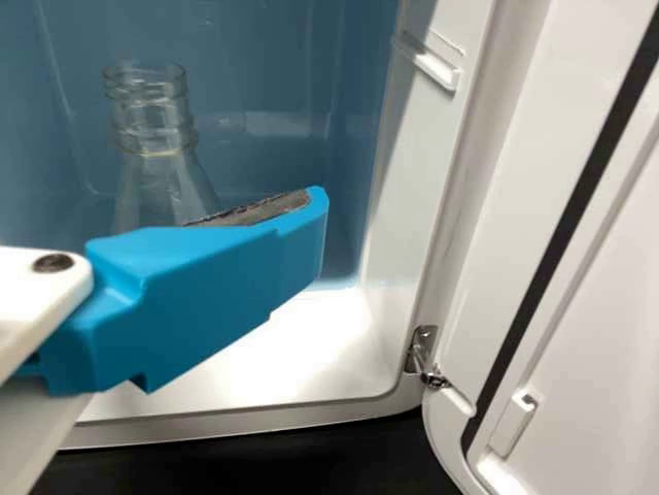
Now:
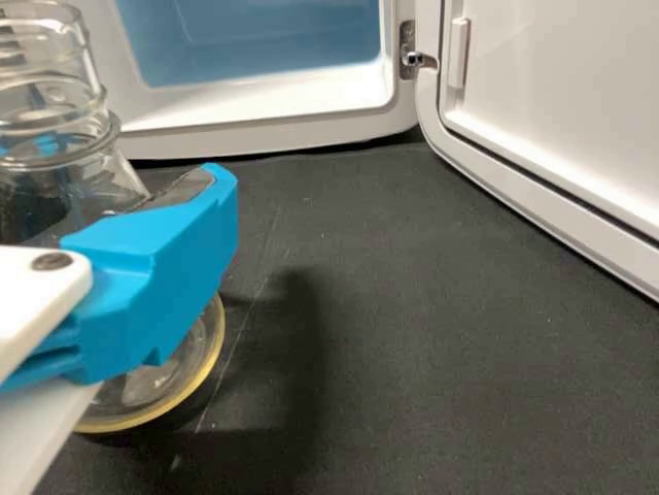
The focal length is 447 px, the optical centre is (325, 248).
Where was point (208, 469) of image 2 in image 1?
out of view
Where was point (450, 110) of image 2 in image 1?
[481, 460]
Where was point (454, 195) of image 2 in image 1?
out of view
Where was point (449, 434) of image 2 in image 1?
out of view
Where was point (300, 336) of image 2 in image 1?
out of view
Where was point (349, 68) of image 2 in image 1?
[318, 296]
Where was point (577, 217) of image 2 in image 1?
out of view
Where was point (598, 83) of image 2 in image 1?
out of view
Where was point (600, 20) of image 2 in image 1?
out of view
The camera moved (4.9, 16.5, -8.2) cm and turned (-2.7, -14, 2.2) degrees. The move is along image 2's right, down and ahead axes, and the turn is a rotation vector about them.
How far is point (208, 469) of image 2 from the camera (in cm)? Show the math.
Same point in image 1: out of view, so can't triangulate
Estimated depth ≈ 15.8 cm
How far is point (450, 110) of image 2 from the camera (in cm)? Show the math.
Same point in image 1: (481, 460)
Lens distortion: small
With the camera's turn undone = (481, 460) rotated by (2.7, 14, -2.2) degrees = (622, 451)
Shift in y = 451 − 110 = 341 px
Pixels from centre = 451 − 248 = 203 px
Depth = (focal length × move down − pixels from centre × move ahead) ÷ shift = (447 × 16.5 − 203 × (-8.2)) ÷ 341 = (7375.5 − (-1664.6)) ÷ 341 = 9040.1 ÷ 341 = 26.5 cm
